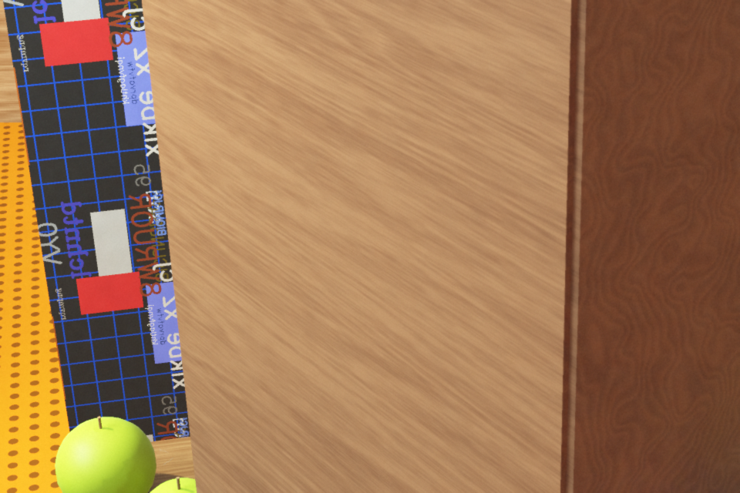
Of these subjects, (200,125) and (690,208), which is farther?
(200,125)

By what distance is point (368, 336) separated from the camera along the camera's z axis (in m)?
0.87

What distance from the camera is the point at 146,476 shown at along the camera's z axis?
4.107ft

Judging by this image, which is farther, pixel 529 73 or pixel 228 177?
pixel 228 177

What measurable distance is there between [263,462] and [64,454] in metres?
0.27

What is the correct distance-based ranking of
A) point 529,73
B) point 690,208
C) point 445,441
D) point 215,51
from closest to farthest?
point 529,73, point 690,208, point 445,441, point 215,51

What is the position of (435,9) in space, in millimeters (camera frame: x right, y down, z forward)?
(29, -105, 721)

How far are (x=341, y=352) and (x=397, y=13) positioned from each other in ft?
0.74

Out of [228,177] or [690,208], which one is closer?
[690,208]

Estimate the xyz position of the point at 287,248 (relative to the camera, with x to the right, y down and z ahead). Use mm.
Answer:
(-46, 1, 912)

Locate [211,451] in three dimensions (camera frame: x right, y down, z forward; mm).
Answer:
(-107, 138, 1099)

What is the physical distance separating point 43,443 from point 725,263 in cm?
197.6

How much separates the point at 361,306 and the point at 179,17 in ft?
0.68

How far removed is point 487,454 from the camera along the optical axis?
802mm

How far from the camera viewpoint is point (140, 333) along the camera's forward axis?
1.59 meters

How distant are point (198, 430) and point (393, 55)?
42.7cm

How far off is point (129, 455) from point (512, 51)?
0.65 m

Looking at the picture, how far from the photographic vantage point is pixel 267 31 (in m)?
0.85

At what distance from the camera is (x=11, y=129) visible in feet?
12.02

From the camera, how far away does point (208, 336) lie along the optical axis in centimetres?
104.3

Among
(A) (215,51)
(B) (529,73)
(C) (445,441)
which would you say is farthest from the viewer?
(A) (215,51)

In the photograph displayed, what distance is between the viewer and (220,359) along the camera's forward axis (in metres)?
1.04

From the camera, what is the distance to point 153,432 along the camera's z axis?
1.65 metres
